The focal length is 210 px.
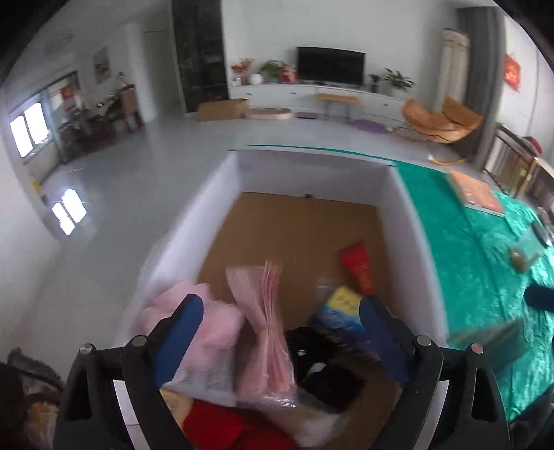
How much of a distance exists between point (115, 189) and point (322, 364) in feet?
7.574

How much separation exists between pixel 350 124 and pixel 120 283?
266.4cm

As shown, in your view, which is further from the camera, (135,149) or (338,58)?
(135,149)

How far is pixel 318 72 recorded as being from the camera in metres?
2.084

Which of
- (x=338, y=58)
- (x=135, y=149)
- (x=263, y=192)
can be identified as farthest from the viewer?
(x=135, y=149)

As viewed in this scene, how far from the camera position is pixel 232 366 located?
19.1 cm

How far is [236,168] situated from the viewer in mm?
399

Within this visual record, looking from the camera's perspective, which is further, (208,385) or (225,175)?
(225,175)

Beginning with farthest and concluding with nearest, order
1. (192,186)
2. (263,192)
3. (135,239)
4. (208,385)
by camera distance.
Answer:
(192,186), (135,239), (263,192), (208,385)

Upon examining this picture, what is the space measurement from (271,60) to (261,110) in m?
0.765

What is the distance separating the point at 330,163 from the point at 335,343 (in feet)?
0.976

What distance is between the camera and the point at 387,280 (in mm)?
297

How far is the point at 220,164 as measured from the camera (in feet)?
1.170

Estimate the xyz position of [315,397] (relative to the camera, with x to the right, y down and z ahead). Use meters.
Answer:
(0.038, 0.171, 0.180)

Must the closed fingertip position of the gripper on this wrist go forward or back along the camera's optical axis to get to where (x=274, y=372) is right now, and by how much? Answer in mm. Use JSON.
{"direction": "forward", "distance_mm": 38}

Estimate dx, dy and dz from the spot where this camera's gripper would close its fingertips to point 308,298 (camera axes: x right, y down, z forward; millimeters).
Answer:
(40, 50, 158)

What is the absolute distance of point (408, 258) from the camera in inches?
9.77

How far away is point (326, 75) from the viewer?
208.5 centimetres

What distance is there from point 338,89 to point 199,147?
70.40 inches

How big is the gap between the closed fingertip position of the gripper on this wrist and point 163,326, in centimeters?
7.4

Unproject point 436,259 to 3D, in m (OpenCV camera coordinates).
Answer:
(0.298, 0.041, 0.329)

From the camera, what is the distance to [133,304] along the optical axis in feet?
0.612

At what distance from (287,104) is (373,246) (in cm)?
268.1

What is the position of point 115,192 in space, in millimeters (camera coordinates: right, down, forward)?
(-1608, -438, 1593)

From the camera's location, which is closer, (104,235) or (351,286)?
(351,286)

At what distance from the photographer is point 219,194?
34.6 cm

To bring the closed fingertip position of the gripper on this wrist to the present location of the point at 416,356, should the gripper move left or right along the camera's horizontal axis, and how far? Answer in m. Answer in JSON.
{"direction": "right", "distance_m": 0.051}
